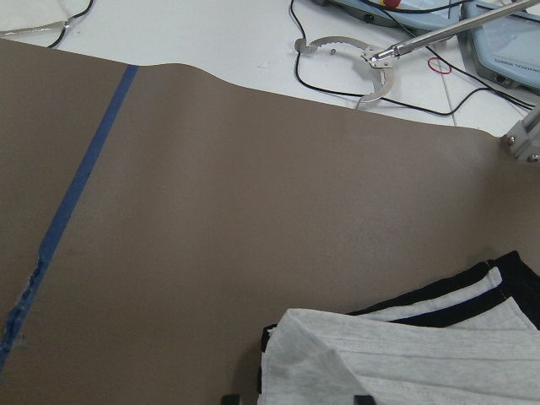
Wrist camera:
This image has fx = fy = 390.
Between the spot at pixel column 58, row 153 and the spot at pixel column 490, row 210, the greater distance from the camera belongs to the spot at pixel column 490, row 210.
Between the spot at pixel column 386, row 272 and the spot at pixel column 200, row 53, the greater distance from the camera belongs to the spot at pixel column 200, row 53.
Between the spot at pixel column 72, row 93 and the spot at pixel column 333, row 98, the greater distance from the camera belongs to the spot at pixel column 333, row 98.
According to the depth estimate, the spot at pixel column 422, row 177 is 0.347 m from the camera.
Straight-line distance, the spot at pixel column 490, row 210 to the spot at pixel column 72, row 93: 0.370 m.
